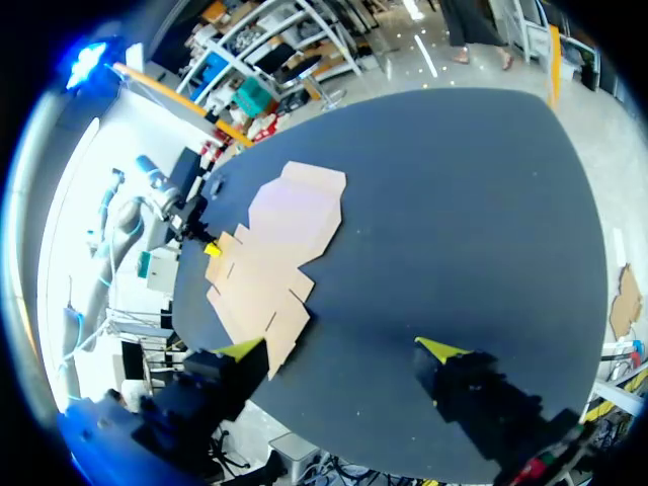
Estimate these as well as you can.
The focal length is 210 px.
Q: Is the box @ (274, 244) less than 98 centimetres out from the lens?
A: yes
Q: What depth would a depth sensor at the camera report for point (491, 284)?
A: about 20.1 centimetres
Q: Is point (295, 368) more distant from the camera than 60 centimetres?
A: no
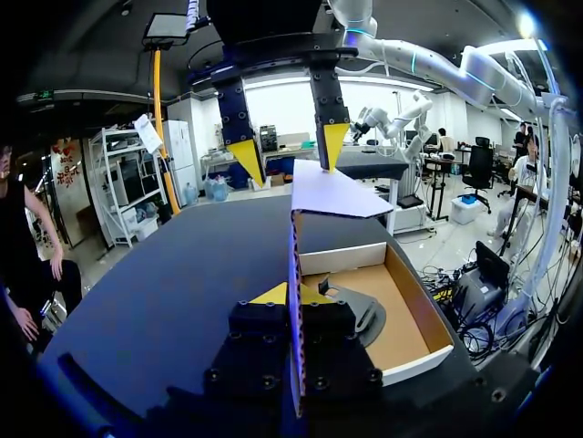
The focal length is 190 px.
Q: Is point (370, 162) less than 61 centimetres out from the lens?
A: no
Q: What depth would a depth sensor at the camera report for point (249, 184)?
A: about 429.6 centimetres
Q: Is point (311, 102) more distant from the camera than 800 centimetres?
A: no
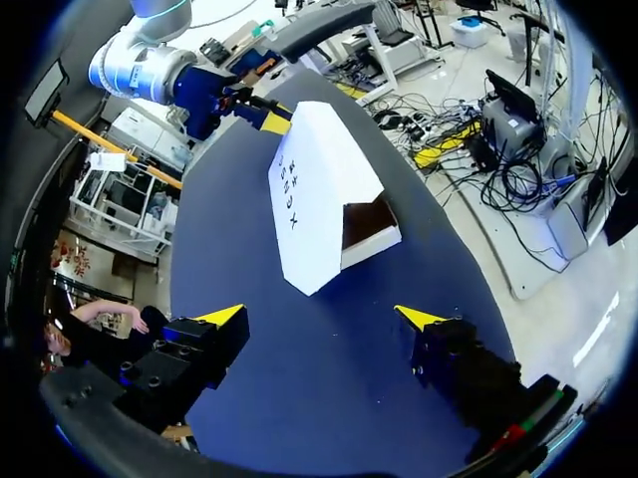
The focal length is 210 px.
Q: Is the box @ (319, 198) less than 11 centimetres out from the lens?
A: no
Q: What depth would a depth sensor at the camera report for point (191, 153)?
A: about 335.9 centimetres
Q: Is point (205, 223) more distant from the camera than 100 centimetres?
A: no
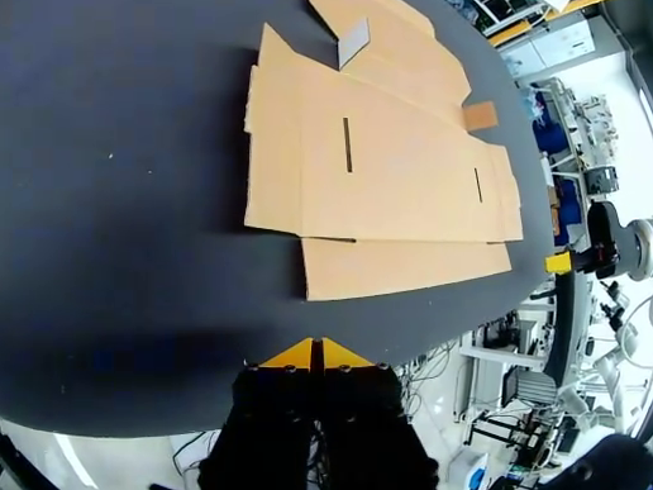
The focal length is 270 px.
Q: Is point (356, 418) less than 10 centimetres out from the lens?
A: yes
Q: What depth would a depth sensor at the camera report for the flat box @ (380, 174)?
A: about 19.2 centimetres
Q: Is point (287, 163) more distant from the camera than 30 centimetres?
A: no
